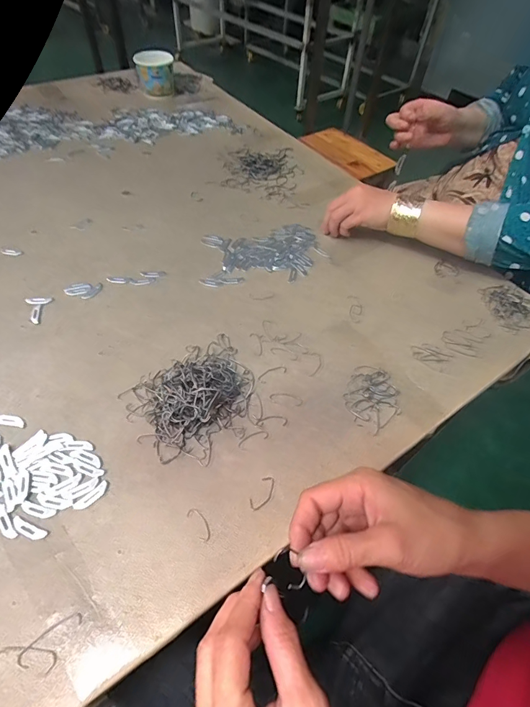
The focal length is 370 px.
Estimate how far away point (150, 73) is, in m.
0.874
